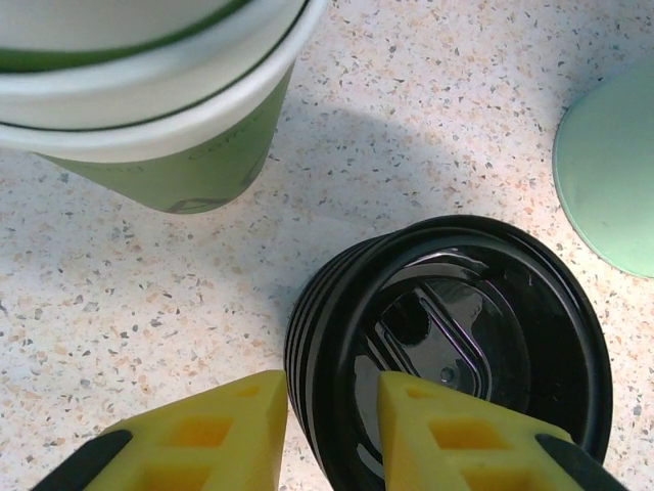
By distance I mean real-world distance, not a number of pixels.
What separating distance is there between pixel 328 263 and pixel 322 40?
0.351 feet

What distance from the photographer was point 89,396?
14.9cm

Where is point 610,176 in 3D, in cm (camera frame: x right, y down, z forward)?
(12.0, -2.9, 16.6)

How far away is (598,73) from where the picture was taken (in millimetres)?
210

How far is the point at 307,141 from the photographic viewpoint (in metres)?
0.178

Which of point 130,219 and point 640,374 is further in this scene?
point 640,374

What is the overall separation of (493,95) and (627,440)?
0.174m

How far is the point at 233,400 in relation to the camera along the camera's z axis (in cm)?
7.4

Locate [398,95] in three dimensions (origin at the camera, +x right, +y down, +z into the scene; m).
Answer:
(0.034, -0.071, 0.189)

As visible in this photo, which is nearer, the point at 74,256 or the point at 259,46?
the point at 259,46

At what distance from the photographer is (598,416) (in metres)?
0.114

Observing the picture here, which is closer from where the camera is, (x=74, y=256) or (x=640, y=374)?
(x=74, y=256)

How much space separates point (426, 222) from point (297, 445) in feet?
0.338

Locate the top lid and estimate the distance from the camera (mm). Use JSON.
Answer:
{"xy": [459, 338], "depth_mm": 130}

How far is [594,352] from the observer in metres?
0.117

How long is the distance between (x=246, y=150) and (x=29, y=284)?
0.367 ft

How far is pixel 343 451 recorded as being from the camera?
9.0 centimetres

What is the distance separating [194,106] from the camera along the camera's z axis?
0.205ft
